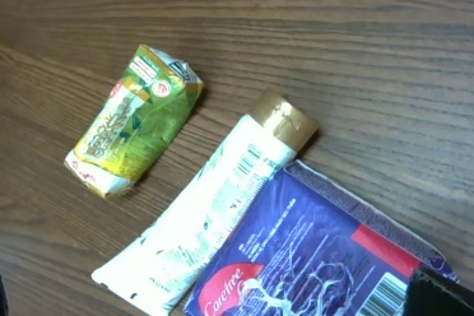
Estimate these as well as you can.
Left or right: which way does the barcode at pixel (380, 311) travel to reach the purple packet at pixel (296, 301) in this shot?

Left.

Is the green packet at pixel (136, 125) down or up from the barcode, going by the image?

Up.

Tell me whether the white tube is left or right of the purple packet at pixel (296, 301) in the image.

Left.

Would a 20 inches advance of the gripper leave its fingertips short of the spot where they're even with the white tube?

Nope.

